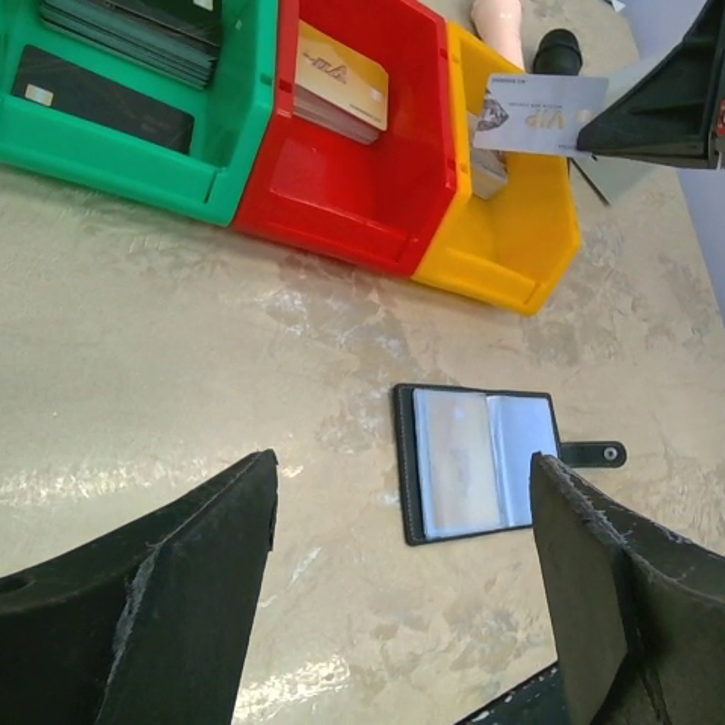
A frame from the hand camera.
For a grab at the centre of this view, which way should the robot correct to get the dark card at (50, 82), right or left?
Left
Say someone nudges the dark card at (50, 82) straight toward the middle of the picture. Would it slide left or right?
Right
